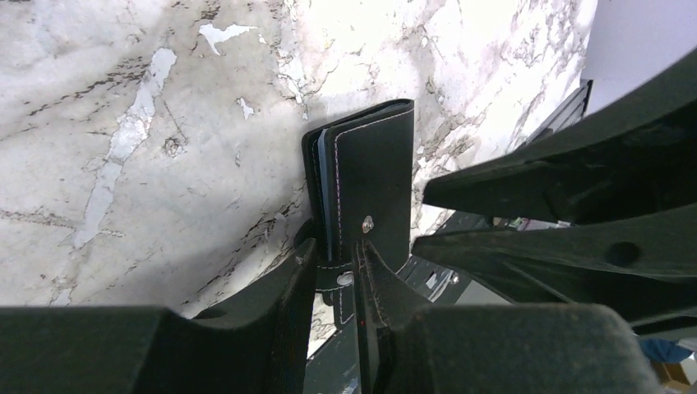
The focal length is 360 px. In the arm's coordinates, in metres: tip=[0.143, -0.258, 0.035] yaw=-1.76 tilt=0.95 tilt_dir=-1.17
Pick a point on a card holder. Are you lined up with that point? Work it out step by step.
Card holder: pixel (357, 149)
Spot straight below the gripper: (289, 225)
Error right in the image: about 0.026 m
Error up in the image: about 0.035 m
Image right, in the arm's axes = (cos(yaw), sin(yaw)) = (cos(-1.76), sin(-1.76)) = (-0.188, -0.982)
Image up, in the arm's axes = (-sin(yaw), cos(yaw)) = (0.982, -0.188)
Move = error right * image right + error up * image up = 0.026 * (-0.188, -0.982) + 0.035 * (0.982, -0.188) = (0.029, -0.032) m
Goal = tip + move = (0.143, -0.258) + (0.029, -0.032) = (0.172, -0.290) m
Length of the move = sqrt(0.029^2 + (-0.032)^2) = 0.043 m
Lined up (within 0.02 m)? 0.043 >= 0.02, so no
